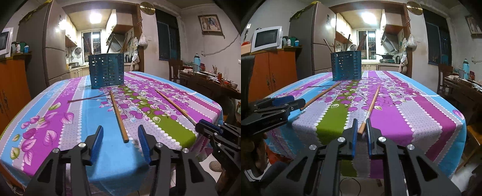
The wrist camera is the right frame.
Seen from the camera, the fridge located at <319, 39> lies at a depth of 92 centimetres.
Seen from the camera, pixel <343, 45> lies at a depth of 315 centimetres.
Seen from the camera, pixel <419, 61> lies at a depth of 132 centimetres.
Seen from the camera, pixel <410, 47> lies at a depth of 123 centimetres.
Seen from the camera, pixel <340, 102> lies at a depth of 21 centimetres.
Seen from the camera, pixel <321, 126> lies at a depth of 13 centimetres.
